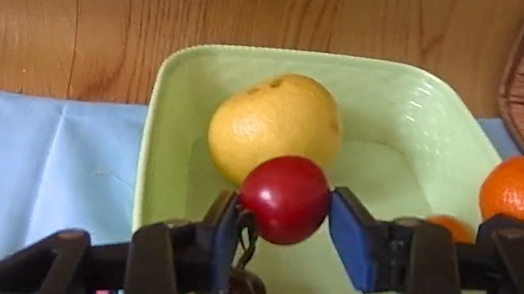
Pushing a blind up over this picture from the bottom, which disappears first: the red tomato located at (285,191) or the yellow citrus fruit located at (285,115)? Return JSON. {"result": "the red tomato"}
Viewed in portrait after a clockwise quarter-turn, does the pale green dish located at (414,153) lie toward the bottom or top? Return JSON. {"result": "bottom"}
